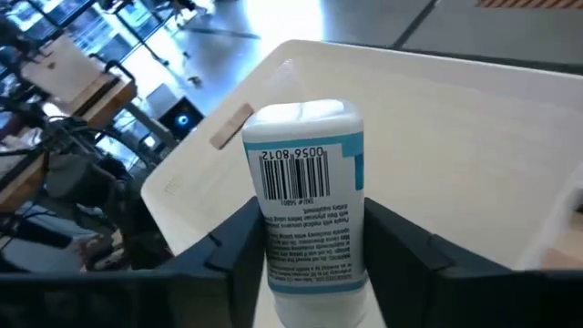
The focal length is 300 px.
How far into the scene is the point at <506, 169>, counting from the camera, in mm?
332 mm
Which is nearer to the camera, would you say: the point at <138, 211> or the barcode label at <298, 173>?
The barcode label at <298, 173>
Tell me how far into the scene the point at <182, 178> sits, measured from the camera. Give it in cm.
40.0 cm
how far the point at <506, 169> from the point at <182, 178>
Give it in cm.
39.6 cm
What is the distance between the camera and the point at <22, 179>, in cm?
135.8 cm
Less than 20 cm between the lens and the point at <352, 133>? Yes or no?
Yes
